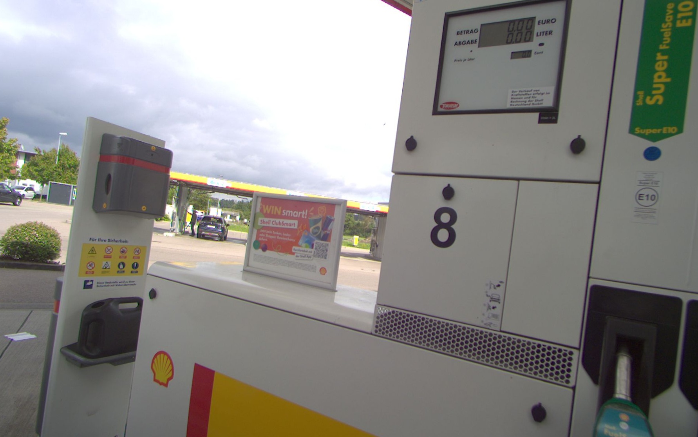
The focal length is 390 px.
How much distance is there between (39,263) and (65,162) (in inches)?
1965

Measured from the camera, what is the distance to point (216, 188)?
91.0ft

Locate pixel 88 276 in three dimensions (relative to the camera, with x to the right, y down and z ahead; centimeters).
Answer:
(-523, 113, 766)

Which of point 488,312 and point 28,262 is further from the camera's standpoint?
point 488,312

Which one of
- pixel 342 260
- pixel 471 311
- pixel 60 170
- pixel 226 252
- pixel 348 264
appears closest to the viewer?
pixel 471 311

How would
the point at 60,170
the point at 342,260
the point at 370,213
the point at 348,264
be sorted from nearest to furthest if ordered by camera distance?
the point at 348,264 → the point at 342,260 → the point at 370,213 → the point at 60,170

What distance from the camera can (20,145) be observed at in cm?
3469

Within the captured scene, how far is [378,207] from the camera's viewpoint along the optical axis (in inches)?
1024

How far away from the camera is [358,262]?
2400cm

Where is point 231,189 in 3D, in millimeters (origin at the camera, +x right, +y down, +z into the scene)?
(-8149, -1938, 26830)

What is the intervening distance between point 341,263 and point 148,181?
2040 cm

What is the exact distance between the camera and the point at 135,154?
1.72 m

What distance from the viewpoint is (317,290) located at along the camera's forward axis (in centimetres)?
1143

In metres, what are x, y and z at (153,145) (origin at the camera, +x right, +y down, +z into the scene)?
(-1.11, -0.40, 2.21)

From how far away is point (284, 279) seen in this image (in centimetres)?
1263

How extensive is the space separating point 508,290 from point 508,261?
8.72 meters

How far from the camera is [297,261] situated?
62.0ft

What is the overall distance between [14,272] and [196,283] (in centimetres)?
324

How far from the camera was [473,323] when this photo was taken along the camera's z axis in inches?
346

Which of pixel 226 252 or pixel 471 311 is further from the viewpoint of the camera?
pixel 226 252

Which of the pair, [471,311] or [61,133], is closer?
[471,311]

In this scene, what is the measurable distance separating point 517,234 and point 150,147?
2783 centimetres

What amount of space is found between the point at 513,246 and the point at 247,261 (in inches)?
762
